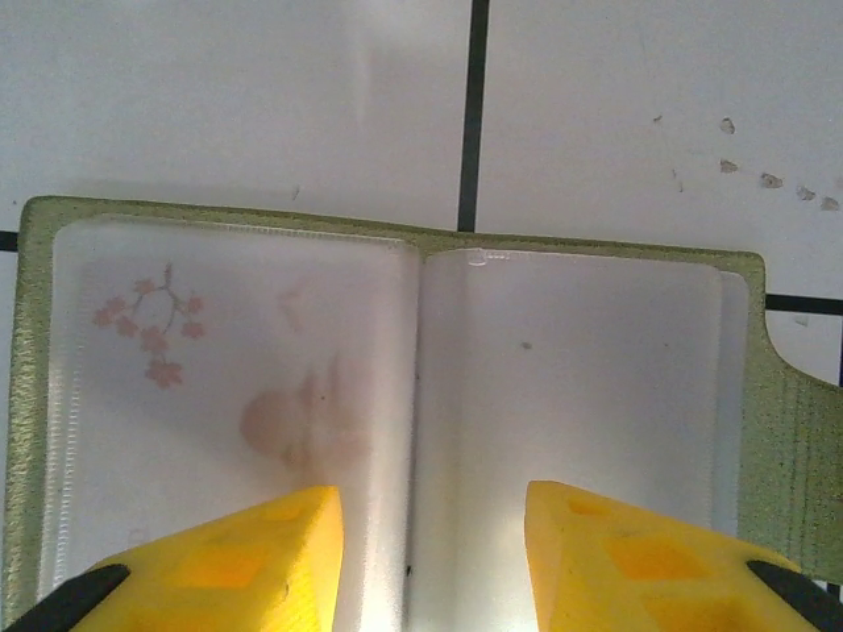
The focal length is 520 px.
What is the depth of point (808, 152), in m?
0.13
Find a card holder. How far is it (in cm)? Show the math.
Position in the image: (395, 369)
Opposite edges: (49, 414), (411, 434)
Apparent size = √((411 - 49)² + (434 - 414)²) = 363 px
Actual size ≈ 6.7 cm
Distance from the camera = focal length · actual size / apparent size = 520 · 6.7 / 363 = 9.6 cm
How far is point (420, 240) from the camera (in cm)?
11.2
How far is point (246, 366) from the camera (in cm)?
9.8
